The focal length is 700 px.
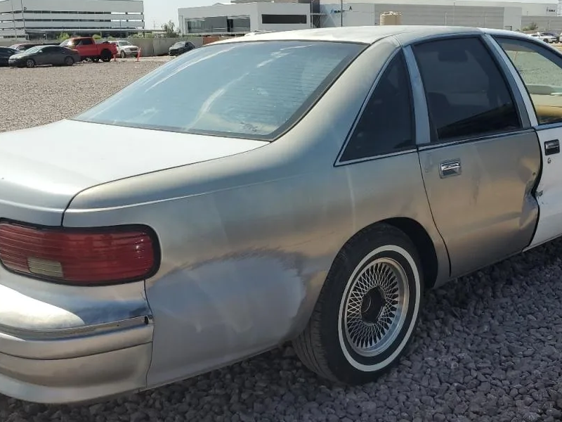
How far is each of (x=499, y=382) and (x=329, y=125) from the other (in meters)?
1.46

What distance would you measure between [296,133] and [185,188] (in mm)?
629

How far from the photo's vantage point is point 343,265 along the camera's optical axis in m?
2.99

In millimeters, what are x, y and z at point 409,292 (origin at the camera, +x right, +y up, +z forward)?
(628, -400, 3408)

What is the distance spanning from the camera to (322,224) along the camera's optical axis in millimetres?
2855

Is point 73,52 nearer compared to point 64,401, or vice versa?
point 64,401

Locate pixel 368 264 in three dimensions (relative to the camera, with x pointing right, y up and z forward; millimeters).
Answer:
(395, -240, 3157)

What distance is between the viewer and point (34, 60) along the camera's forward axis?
3893 cm

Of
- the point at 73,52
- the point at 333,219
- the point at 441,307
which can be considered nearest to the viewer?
the point at 333,219

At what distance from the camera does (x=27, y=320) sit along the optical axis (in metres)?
2.34

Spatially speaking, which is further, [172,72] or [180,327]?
[172,72]

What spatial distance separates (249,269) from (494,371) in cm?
149

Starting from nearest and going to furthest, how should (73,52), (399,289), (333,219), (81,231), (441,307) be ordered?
1. (81,231)
2. (333,219)
3. (399,289)
4. (441,307)
5. (73,52)

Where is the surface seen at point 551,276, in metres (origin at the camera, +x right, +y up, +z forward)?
(1.79, -0.43, 4.57)

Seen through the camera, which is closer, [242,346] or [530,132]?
[242,346]

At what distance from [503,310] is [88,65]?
127ft

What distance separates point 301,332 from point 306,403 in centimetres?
42

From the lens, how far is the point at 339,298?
9.84ft

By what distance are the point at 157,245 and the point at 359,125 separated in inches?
44.3

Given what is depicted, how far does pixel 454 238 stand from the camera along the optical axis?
11.4 ft

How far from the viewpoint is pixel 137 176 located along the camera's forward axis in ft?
8.11

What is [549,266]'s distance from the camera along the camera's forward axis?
15.6ft

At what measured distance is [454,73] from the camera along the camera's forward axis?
3.66m
